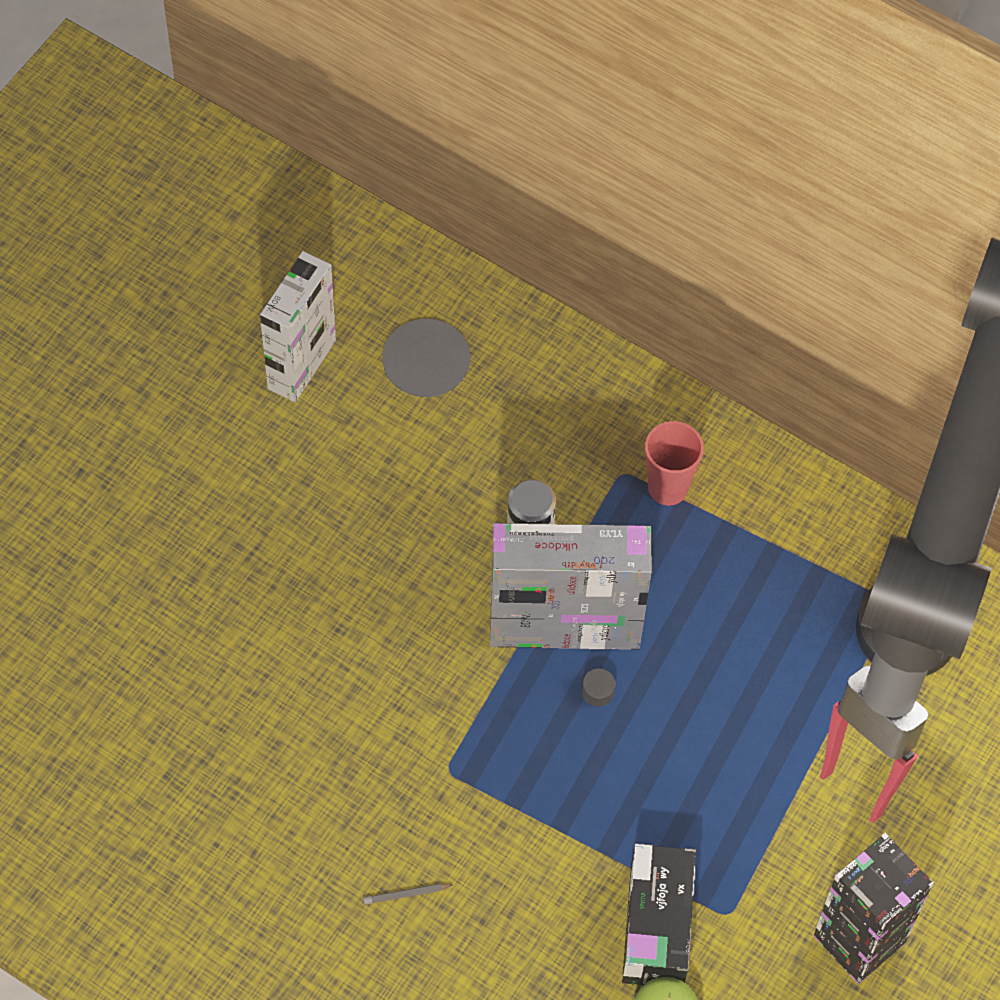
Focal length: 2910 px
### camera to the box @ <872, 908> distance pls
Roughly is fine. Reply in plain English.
3.0 m.

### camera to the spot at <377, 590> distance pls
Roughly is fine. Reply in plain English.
3.3 m.

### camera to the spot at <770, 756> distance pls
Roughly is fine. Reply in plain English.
3.2 m.

